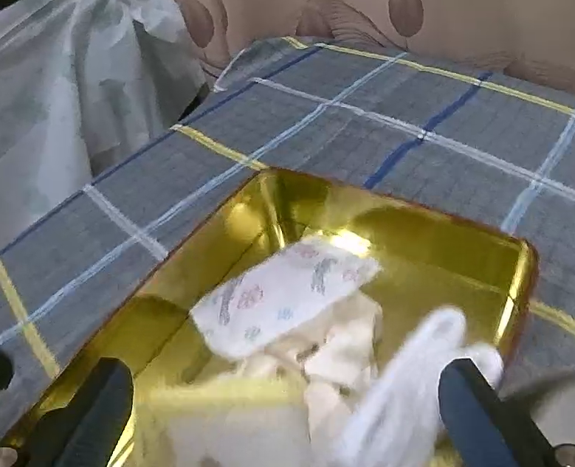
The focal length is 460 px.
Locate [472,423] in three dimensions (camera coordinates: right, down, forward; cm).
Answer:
(4.0, 4.1, 8.7)

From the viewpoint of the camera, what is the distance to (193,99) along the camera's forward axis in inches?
34.89

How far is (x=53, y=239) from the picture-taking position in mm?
346

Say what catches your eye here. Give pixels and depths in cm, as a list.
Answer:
- soft white folded sock (407, 406): 13.8 cm
- shiny gold metal tin (436, 221): 23.4 cm

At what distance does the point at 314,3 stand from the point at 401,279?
1.365 ft

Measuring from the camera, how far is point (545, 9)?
1.095 feet

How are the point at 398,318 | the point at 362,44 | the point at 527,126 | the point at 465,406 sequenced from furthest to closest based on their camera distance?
the point at 362,44 > the point at 527,126 > the point at 398,318 > the point at 465,406

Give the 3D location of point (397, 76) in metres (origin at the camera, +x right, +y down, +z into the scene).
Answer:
(0.112, -0.161, 0.437)

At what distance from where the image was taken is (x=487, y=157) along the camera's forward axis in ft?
1.067

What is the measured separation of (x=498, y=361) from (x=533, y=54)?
35.0 cm

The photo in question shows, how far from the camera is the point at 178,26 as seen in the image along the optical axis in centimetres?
73.4

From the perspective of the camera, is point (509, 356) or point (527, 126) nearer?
point (509, 356)

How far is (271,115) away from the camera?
423mm

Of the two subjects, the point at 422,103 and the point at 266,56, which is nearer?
the point at 422,103

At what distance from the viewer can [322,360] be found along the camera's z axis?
0.204m

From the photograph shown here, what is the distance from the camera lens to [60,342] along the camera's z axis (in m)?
0.267

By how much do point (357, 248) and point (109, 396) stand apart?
0.205m

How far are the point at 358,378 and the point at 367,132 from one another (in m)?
0.231
